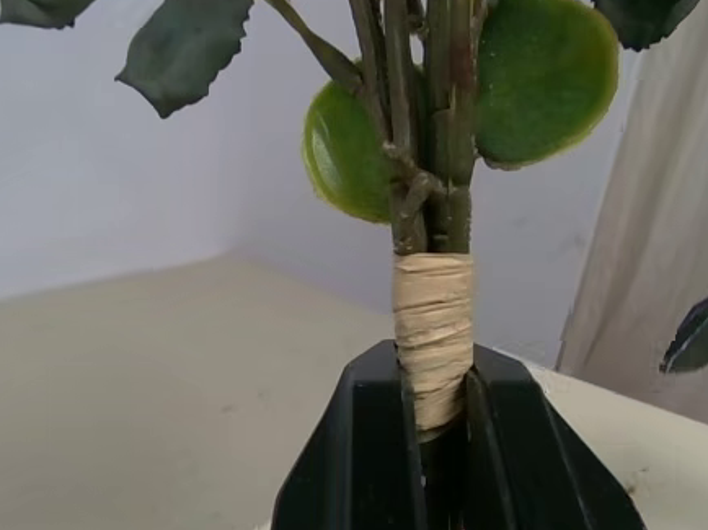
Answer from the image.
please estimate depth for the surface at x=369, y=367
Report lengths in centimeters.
8.5 centimeters
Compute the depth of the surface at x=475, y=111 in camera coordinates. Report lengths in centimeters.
9.0 centimeters
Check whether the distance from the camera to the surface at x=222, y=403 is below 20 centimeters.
no
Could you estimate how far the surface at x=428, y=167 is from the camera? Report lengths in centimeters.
9.0 centimeters
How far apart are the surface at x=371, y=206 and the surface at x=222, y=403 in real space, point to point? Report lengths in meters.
0.448 meters
